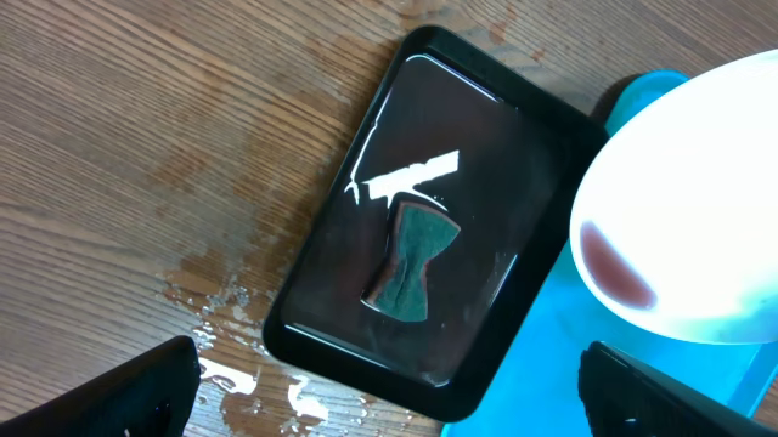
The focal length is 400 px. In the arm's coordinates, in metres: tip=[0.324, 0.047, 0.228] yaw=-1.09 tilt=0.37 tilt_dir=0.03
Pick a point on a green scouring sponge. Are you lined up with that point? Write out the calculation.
Green scouring sponge: pixel (426, 231)
Going straight down, the gripper lands at: (341, 225)
Gap right in the picture ≈ 0.063 m
Gap up in the picture ≈ -0.002 m
Picture right, in the arm's axes = (cos(yaw), sin(yaw)) = (cos(-1.09), sin(-1.09)) = (0.462, -0.887)
Picture up, in the arm's axes = (-sin(yaw), cos(yaw)) = (0.887, 0.462)
Move = gap right × picture right + gap up × picture up = 0.063 × (0.462, -0.887) + (-0.002) × (0.887, 0.462) = (0.027, -0.057) m
New position = tip + move = (0.324, 0.047) + (0.027, -0.057) = (0.351, -0.010) m
Distance to move = √(0.027² + (-0.057)²) = 0.063 m
Lined up (within 0.02 m)? 0.063 ≥ 0.02, so no
